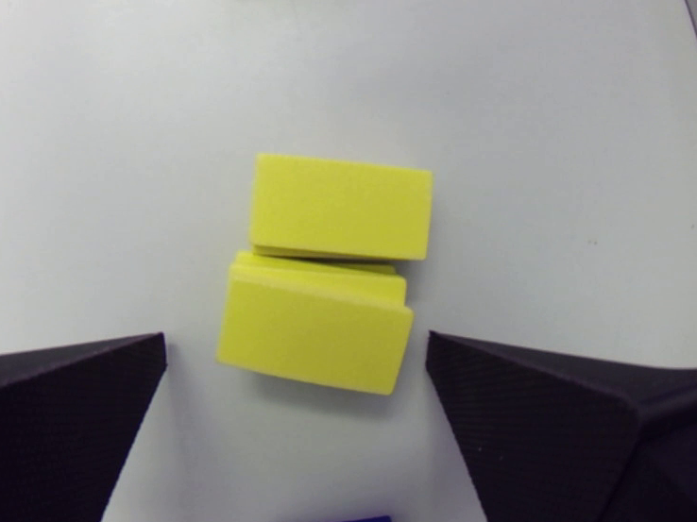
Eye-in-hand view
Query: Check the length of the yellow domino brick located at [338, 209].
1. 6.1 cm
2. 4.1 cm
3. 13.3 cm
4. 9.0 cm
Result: 2
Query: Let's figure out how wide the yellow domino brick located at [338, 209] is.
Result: 2.2 cm
